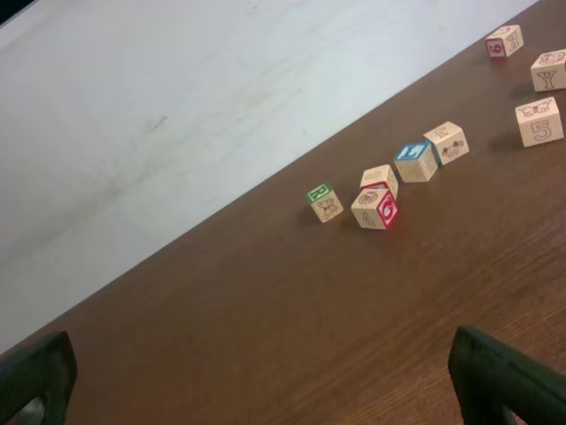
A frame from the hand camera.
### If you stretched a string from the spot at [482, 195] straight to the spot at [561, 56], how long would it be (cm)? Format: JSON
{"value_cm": 18.9}

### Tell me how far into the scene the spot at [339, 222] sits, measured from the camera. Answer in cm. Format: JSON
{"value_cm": 43.6}

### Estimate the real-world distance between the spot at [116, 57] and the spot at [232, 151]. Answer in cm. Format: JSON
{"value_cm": 21.0}

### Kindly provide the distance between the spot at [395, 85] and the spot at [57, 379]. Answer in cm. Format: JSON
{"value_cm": 63.6}

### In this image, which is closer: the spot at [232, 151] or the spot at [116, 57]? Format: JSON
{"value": "spot at [116, 57]"}

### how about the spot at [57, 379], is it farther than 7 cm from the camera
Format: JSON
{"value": true}

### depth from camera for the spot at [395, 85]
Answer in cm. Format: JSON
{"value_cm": 62.5}

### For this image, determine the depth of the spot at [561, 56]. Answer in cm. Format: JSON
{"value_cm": 40.6}

